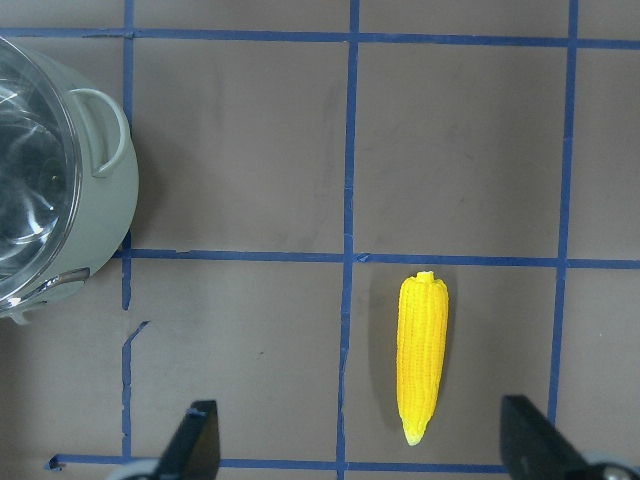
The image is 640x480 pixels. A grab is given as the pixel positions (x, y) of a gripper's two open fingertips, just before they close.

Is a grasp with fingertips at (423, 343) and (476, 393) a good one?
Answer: No

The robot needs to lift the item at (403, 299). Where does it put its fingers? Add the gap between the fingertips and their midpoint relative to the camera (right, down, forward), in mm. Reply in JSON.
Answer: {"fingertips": [[385, 357], [448, 358]], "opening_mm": 69, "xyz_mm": [103, 125, 502]}

